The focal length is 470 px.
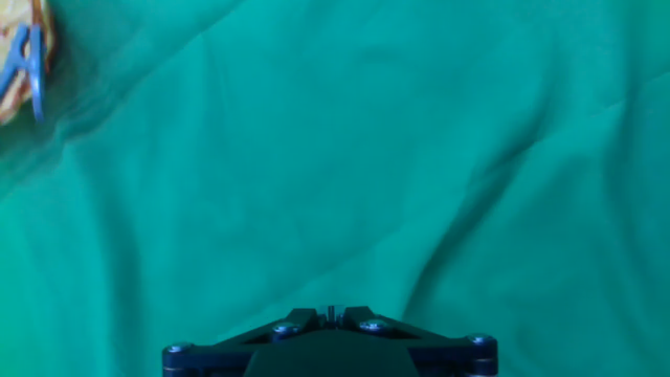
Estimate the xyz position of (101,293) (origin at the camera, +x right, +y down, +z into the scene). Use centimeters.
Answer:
(-17.7, 8.2, 35.5)

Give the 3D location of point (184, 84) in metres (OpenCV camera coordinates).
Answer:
(-0.104, -0.068, 0.322)

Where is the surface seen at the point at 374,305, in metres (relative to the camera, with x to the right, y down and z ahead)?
(0.024, 0.082, 0.321)

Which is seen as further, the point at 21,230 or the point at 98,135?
the point at 21,230

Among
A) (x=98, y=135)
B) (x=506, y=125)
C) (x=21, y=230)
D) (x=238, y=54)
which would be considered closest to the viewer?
(x=506, y=125)

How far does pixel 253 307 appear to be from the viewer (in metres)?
0.336

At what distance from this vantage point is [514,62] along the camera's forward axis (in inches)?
11.23

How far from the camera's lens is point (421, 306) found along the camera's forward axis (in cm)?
31.7

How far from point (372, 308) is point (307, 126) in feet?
0.428

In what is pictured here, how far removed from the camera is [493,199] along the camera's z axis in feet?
0.980

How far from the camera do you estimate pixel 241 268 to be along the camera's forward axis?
33.3 centimetres

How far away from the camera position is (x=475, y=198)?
11.82 inches

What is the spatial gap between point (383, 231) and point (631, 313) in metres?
0.161

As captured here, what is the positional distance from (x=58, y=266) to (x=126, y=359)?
8.7cm

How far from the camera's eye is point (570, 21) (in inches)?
10.91

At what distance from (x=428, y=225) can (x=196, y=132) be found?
169mm

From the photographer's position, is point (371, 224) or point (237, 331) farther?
point (237, 331)

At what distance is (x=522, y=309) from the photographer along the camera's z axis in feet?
1.003

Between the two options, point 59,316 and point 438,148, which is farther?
point 59,316

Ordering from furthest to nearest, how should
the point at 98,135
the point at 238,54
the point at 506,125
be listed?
the point at 98,135 → the point at 238,54 → the point at 506,125

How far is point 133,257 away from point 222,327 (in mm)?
83

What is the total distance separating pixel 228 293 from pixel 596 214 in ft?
0.811

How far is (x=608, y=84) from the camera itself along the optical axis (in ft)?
0.913
